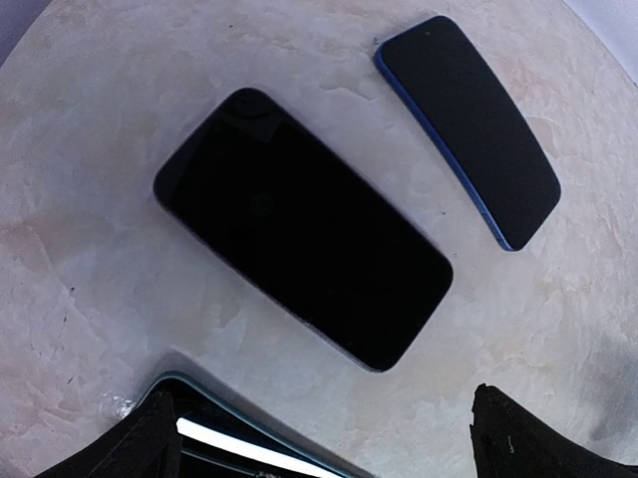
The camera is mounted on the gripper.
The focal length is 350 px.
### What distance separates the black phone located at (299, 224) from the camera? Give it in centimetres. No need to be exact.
Its depth is about 16 cm.

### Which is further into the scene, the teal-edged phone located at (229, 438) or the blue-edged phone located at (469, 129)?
That's the blue-edged phone.

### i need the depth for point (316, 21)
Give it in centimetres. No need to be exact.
18 cm or so.

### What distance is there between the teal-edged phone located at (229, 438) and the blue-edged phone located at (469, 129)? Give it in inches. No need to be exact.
About 8 in, straight-line.

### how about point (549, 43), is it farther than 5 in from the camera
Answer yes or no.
Yes

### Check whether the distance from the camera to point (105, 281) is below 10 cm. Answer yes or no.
No

